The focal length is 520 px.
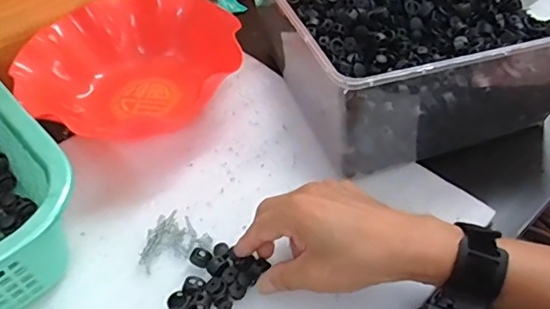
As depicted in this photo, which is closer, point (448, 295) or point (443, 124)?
point (448, 295)

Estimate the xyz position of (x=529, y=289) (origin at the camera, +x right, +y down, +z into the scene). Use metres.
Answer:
(0.181, 0.096, 0.360)

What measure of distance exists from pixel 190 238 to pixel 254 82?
21.2 centimetres

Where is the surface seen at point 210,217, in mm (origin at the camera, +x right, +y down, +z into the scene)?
(-57, 57, 491)

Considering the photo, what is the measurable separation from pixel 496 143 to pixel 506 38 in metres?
0.12

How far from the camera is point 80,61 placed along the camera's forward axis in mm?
620

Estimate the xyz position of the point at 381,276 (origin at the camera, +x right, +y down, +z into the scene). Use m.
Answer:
(0.077, 0.087, 0.372)

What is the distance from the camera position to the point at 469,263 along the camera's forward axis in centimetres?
35.9

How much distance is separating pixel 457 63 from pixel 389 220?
0.13 m

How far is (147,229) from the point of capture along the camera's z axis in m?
0.48

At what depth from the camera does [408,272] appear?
0.37 meters

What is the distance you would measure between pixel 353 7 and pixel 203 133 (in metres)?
0.21

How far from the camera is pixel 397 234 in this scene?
370 mm

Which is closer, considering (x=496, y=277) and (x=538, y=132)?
(x=496, y=277)

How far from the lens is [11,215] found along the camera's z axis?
0.49m

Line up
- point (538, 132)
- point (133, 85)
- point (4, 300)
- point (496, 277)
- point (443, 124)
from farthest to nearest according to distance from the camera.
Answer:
1. point (133, 85)
2. point (538, 132)
3. point (443, 124)
4. point (4, 300)
5. point (496, 277)

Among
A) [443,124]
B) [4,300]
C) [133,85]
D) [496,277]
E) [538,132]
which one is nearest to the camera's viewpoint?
[496,277]

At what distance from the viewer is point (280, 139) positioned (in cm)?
54.9

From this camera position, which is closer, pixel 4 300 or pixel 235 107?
pixel 4 300

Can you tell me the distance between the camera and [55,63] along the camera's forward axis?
0.60m

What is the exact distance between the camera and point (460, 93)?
1.471 feet

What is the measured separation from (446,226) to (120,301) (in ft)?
0.87

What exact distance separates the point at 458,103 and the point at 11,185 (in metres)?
0.42
